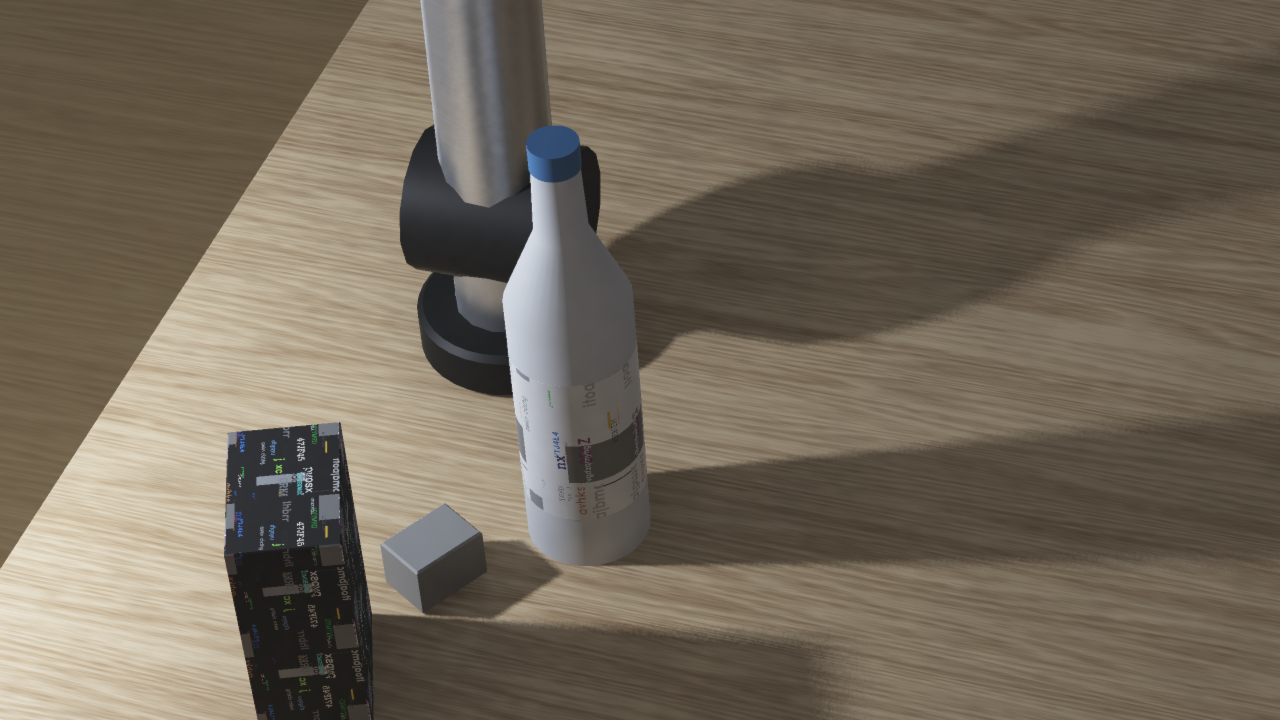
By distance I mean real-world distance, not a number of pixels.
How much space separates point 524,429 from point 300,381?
248 millimetres

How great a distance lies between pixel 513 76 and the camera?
1.974 meters

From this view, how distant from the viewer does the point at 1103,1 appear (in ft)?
7.830

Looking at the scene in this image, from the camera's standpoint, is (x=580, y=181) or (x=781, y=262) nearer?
(x=580, y=181)

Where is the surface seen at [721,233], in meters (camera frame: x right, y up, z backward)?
(0.055, 0.086, -2.218)

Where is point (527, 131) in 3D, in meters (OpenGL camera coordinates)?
(-0.069, 0.140, -2.006)

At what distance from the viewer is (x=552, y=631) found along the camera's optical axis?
76.99 inches

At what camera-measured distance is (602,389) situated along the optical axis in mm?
1901

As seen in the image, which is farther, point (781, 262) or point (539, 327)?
point (781, 262)

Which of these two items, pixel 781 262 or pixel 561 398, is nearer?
pixel 561 398

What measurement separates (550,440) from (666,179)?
38.6 cm

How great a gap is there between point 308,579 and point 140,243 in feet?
4.982

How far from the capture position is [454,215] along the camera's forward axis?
204.0cm

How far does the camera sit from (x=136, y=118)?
11.245 feet

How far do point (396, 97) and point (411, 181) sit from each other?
31.5 centimetres

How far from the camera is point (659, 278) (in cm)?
218.8

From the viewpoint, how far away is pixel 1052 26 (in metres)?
2.368
